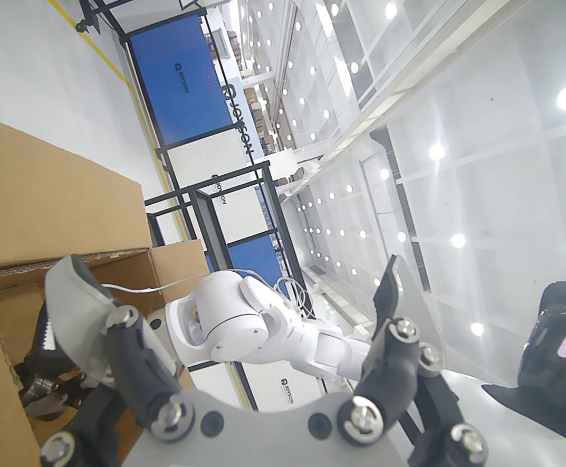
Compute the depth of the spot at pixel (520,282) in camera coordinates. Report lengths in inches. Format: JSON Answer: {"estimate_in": 161.4}
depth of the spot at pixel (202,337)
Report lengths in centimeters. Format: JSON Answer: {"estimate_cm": 29.3}
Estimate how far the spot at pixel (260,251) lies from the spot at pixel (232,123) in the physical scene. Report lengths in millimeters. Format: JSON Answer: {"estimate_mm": 1647}
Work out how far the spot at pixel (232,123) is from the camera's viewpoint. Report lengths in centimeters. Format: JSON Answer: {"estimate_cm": 316.6}
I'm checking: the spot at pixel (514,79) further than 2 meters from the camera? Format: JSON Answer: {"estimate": true}
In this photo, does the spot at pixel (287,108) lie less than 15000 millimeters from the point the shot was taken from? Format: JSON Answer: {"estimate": true}
